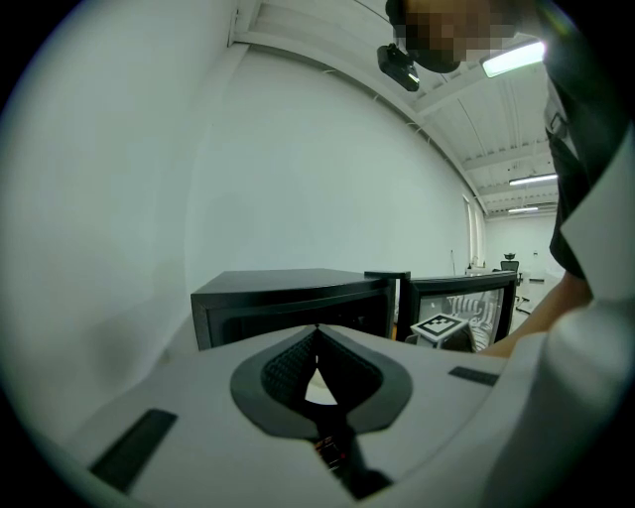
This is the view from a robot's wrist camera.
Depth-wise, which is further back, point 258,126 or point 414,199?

Point 414,199

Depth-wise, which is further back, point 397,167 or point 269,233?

Point 397,167

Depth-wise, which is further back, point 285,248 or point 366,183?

Point 366,183

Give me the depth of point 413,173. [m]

1.31 m

